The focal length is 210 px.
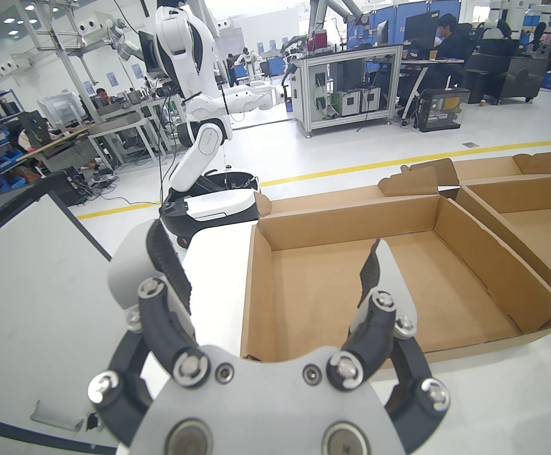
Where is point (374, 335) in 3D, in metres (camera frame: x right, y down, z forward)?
(0.036, 0.036, 0.068)

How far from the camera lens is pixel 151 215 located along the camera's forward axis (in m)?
2.070

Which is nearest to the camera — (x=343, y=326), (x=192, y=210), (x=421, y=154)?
(x=343, y=326)

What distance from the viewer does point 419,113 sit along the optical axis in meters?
2.474

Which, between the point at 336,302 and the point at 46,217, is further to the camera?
the point at 46,217

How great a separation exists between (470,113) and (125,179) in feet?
16.865

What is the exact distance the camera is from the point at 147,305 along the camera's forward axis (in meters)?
0.073

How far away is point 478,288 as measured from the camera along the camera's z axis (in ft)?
0.842

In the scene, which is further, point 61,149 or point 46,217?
point 61,149

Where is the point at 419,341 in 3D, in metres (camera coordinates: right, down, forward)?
(0.175, 0.129, 0.228)

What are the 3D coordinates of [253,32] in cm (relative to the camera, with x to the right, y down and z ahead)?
(-29.9, -397.1, 390.1)

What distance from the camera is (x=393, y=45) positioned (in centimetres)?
231.8

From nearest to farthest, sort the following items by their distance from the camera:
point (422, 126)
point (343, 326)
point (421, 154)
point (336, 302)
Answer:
point (343, 326) < point (336, 302) < point (421, 154) < point (422, 126)

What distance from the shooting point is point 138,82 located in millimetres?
4013

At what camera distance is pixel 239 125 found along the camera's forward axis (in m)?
3.954

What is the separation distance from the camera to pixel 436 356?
21.1 cm

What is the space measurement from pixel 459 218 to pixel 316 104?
10.005 feet

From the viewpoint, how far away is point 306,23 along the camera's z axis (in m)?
3.795

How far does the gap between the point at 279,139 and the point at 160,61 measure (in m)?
2.366

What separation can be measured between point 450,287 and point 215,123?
128.7 centimetres

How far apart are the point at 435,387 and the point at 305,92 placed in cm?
317.2

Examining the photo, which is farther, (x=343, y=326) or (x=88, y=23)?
(x=88, y=23)

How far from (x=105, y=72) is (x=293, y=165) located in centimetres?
478.5
